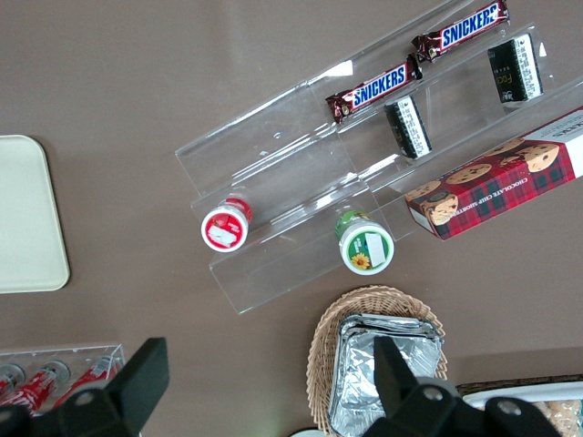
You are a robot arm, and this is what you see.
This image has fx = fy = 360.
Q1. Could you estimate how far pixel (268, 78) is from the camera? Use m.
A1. About 0.545 m

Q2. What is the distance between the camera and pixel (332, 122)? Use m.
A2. About 0.551 m

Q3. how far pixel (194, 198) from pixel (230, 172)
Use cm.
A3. About 7.3 cm

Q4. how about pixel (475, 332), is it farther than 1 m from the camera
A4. No

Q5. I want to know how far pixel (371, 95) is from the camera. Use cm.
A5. About 47.4 cm

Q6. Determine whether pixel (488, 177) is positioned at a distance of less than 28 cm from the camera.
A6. No

